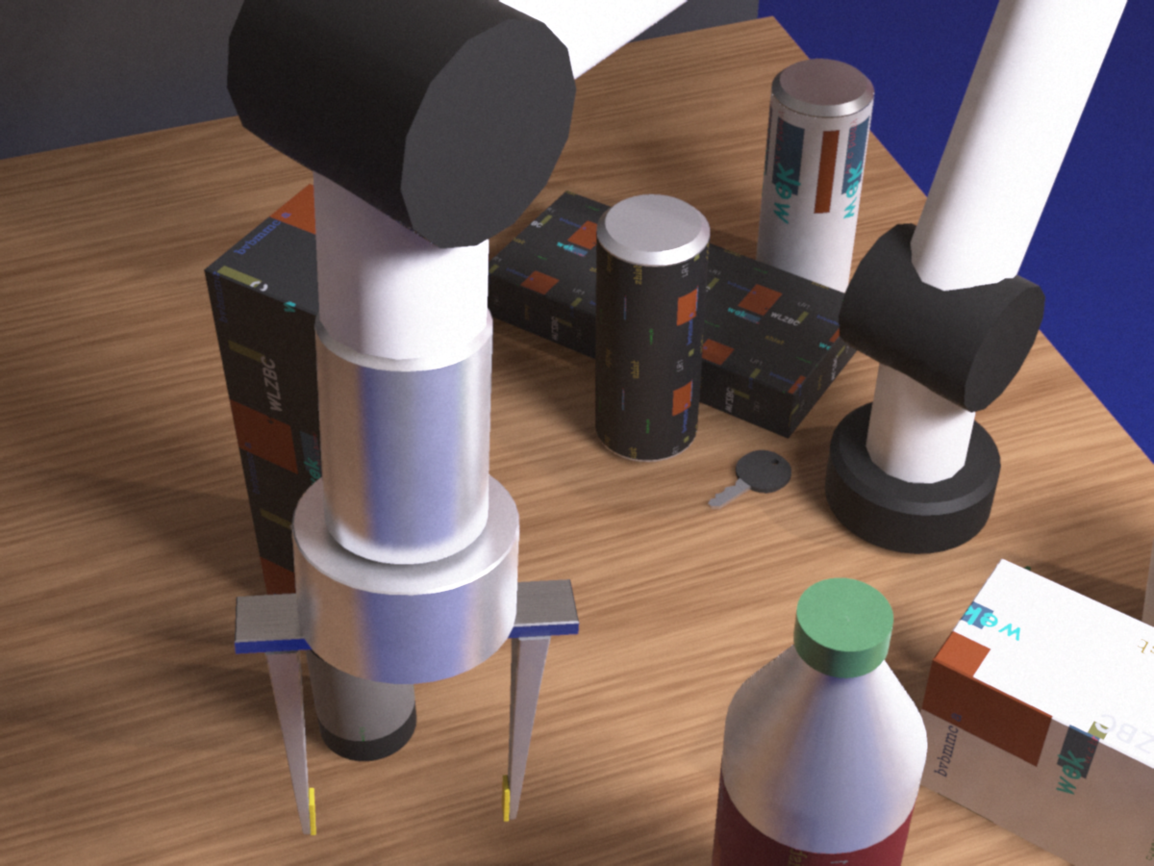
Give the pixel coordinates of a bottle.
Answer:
(822, 744)

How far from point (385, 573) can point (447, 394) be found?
0.215 ft

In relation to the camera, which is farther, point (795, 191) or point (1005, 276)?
point (795, 191)

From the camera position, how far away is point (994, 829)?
27.81 inches

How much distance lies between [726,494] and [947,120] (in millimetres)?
1796

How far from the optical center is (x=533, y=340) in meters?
0.935

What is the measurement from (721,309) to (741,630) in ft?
0.650

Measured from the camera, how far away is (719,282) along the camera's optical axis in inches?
36.28

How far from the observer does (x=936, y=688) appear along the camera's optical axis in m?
0.679

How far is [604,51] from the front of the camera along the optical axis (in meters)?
0.467

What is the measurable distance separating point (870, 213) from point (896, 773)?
1.756ft

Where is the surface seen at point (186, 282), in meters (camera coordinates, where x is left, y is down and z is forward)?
(0.225, -0.086, 0.973)

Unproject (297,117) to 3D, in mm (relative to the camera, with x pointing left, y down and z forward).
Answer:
(71, -80, 433)

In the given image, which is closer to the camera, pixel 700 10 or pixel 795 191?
pixel 795 191

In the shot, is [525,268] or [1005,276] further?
[525,268]

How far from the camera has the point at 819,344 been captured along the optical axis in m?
0.884

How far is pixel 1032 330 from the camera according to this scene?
763 mm

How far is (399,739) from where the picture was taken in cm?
73.2
